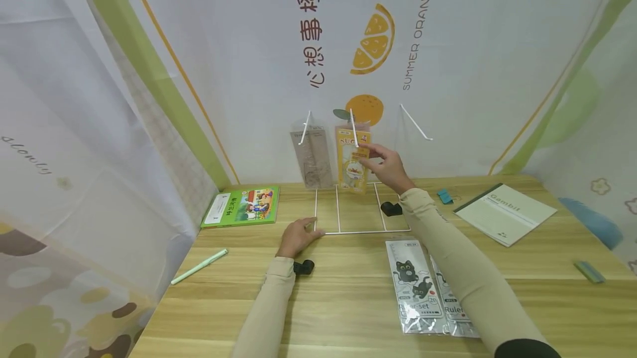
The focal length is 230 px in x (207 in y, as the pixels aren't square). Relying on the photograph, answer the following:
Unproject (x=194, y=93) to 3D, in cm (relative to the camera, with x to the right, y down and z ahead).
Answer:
(-27.6, -21.1, 51.2)

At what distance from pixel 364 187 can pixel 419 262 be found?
0.760ft

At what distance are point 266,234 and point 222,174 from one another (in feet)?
0.89

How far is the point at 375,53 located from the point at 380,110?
0.493ft

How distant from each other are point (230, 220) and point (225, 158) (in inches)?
8.29

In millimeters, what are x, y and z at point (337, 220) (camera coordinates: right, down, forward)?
(52, 129, 656)

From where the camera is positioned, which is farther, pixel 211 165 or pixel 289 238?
pixel 211 165

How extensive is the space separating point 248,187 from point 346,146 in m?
0.40

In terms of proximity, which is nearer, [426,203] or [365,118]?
[426,203]

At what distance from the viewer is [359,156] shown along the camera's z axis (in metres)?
0.57

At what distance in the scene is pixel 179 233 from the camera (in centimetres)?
62.5

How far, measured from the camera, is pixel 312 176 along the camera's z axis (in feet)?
2.14

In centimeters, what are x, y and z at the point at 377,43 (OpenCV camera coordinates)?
(11.8, -30.6, 46.9)

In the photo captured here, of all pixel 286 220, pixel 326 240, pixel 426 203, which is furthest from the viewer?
pixel 286 220

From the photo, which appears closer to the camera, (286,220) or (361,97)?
(361,97)

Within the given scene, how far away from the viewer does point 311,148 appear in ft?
1.90

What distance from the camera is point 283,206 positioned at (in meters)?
0.73

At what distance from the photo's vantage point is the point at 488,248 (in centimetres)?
53.7

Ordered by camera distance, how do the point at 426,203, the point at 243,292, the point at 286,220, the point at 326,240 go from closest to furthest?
1. the point at 426,203
2. the point at 243,292
3. the point at 326,240
4. the point at 286,220

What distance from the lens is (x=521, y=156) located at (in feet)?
2.15

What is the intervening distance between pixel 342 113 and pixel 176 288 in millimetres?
623

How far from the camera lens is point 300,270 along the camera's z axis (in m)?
0.52

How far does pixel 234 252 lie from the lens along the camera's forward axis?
0.61 meters
